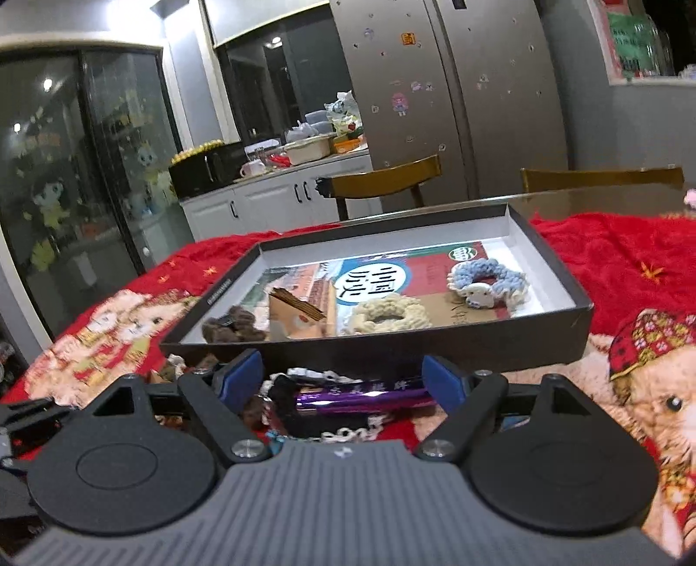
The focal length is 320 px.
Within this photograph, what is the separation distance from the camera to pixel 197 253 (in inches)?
23.78

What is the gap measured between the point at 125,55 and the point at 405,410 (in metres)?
2.68

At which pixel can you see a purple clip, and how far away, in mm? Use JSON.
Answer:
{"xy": [360, 392], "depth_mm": 180}

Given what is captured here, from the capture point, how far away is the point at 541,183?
571 millimetres

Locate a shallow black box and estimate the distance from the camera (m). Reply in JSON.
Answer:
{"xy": [578, 314], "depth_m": 0.151}

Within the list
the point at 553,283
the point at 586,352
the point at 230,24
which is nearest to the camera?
the point at 586,352

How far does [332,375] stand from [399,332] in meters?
0.05

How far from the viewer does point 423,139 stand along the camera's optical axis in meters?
1.28

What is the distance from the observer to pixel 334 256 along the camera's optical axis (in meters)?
0.40

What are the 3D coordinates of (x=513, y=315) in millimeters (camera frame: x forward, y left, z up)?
(217, -125, -29)

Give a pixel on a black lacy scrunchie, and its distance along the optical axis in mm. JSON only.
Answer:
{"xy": [283, 387], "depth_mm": 194}

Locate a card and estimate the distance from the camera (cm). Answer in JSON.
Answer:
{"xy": [291, 317], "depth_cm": 23.0}

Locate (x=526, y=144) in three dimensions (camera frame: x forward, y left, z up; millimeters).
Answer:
(1187, -803, 583)

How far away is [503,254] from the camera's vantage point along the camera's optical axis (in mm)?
303

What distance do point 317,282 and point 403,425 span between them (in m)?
0.21

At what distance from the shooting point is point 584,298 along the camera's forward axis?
159 millimetres

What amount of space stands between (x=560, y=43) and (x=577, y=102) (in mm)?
296

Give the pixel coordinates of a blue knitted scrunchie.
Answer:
(483, 278)

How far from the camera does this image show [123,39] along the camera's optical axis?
1388 mm

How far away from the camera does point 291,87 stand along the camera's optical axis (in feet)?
6.67

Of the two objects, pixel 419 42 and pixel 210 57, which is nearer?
pixel 419 42

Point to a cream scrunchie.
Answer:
(386, 315)

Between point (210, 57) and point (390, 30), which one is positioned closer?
point (390, 30)
